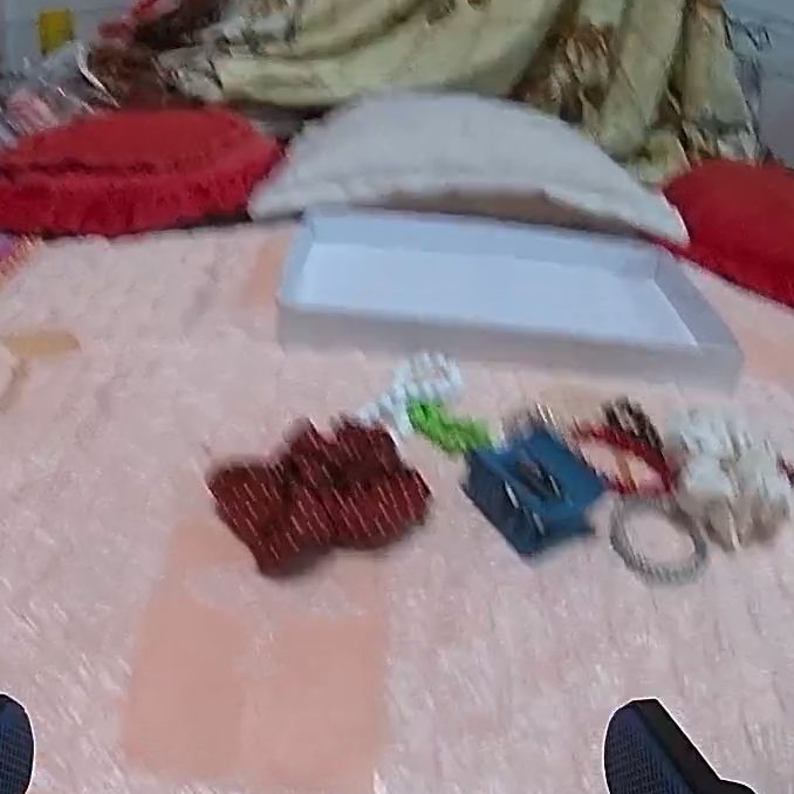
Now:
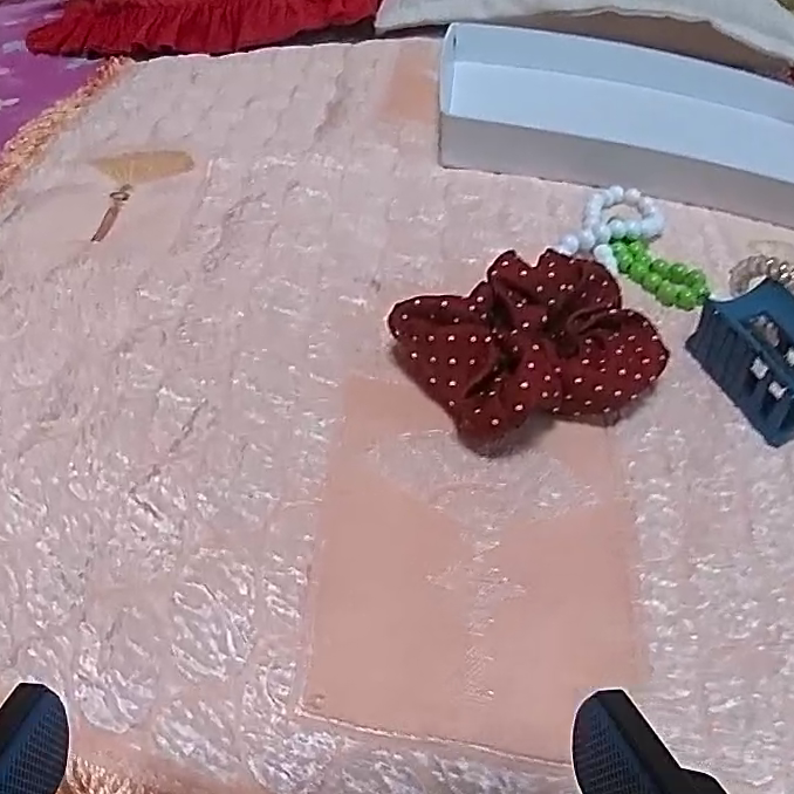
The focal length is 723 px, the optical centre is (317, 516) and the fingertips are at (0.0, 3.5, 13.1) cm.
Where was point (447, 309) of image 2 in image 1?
[250, 473]
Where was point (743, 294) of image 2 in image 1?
[512, 440]
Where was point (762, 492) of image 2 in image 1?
[509, 594]
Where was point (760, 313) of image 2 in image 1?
[524, 454]
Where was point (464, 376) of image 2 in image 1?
[260, 522]
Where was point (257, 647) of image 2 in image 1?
[90, 711]
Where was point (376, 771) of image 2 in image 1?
out of view
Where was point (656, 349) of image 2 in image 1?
[420, 493]
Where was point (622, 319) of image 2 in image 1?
[394, 471]
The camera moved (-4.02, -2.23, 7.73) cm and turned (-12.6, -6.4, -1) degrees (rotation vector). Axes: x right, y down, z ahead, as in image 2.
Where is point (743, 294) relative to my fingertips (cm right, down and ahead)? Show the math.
Match in image 1: (512, 440)
Lens distortion: too large to triangulate
Estimated depth ≈ 25.7 cm
Right of the camera ≈ 18.0 cm
Down from the camera ≈ -9.4 cm
From the fingertips = (right, down, depth) - fingertips = (18.0, -9.4, 25.7) - (0.0, 3.5, 13.1) = (18.0, -12.9, 12.6) cm
If I closed now, would that point be between the fingertips? no
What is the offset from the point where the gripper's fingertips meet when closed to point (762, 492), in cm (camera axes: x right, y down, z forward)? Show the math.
Match in image 1: (509, 594)
Lens distortion: too large to triangulate
Estimated depth ≈ 22.3 cm
Right of the camera ≈ 15.9 cm
Down from the camera ≈ -0.9 cm
From the fingertips = (right, down, depth) - fingertips = (15.9, -0.9, 22.3) - (0.0, 3.5, 13.1) = (15.9, -4.4, 9.2) cm
If I closed now, would that point be between the fingertips? no
